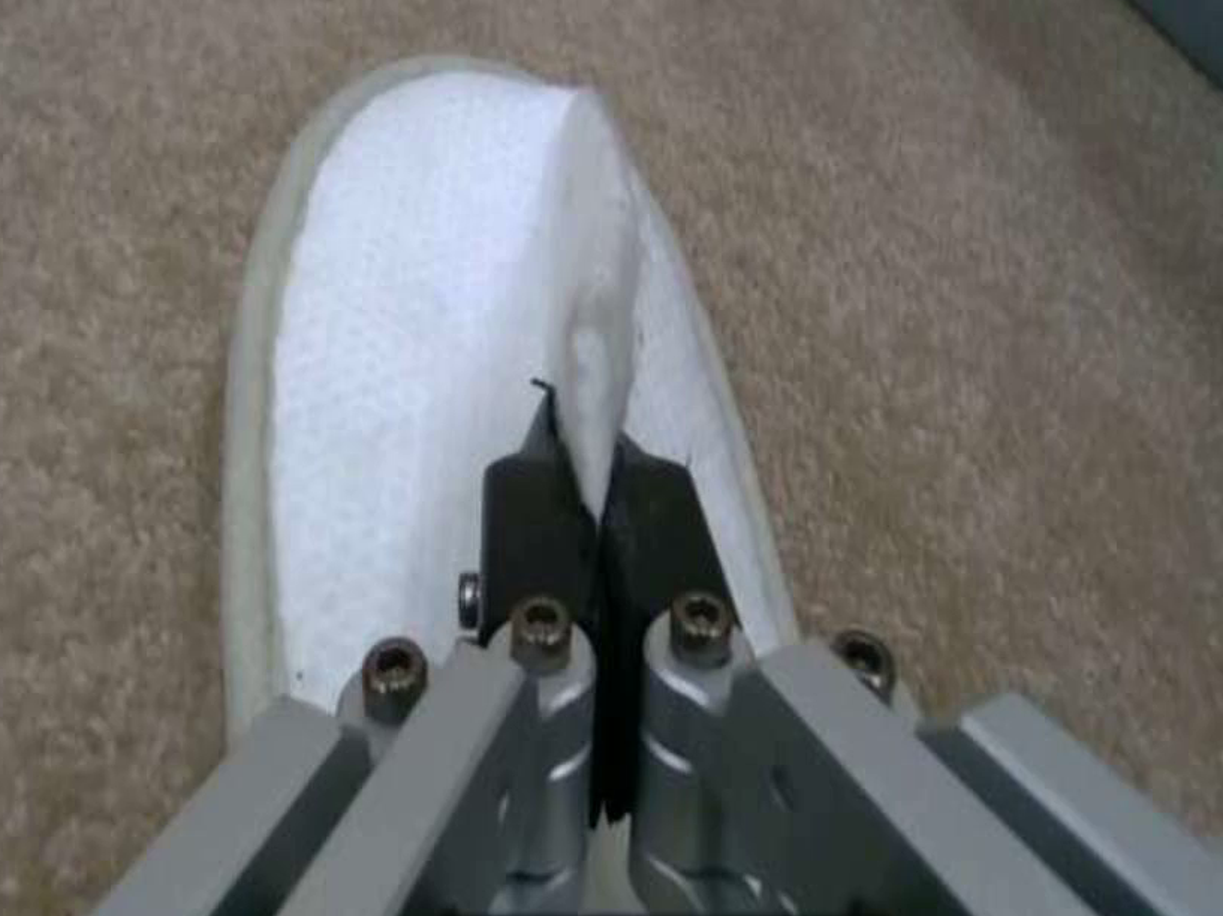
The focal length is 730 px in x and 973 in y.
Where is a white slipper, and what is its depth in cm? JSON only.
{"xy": [463, 241], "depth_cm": 17.3}
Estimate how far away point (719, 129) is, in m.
0.263
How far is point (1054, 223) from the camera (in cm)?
26.0
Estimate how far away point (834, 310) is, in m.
0.211
